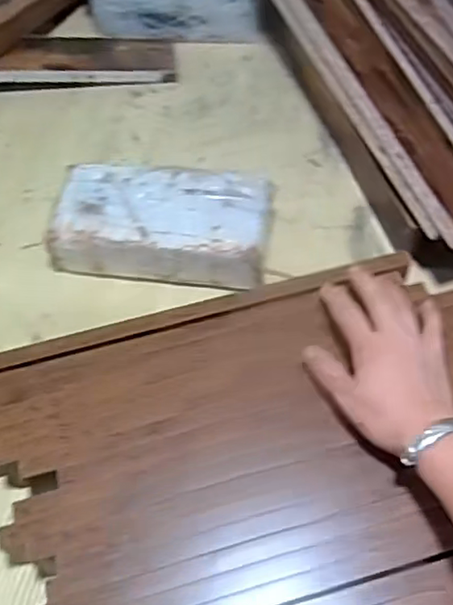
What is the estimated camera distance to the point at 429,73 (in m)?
0.623

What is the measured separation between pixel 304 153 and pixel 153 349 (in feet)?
1.086

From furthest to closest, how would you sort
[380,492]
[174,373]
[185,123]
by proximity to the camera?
[185,123]
[174,373]
[380,492]

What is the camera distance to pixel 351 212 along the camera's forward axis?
671 millimetres

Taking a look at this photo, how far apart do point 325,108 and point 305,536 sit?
0.507 m

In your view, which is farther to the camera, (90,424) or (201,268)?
(201,268)

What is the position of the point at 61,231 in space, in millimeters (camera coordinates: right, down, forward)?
(-154, -65, 596)

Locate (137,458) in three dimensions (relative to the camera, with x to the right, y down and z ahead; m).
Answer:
(-0.067, 0.118, 0.464)

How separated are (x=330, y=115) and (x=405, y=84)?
4.55 inches

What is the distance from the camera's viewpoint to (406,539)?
426mm

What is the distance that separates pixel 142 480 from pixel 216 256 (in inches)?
8.67

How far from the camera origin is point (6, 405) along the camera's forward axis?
1.620ft

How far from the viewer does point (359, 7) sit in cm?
68.4

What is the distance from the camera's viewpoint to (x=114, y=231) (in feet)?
1.934

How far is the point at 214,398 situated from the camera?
0.488m

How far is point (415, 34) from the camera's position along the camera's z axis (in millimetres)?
628

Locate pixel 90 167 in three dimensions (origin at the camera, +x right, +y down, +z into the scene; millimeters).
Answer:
(-135, -134, 638)

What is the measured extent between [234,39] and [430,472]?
0.643 m

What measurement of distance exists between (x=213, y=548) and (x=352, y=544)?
101 millimetres

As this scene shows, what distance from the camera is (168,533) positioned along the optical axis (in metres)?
0.437

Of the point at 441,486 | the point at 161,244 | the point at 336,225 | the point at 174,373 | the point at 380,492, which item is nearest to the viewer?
the point at 441,486

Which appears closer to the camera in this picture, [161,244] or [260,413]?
[260,413]

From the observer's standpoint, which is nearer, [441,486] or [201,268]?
[441,486]
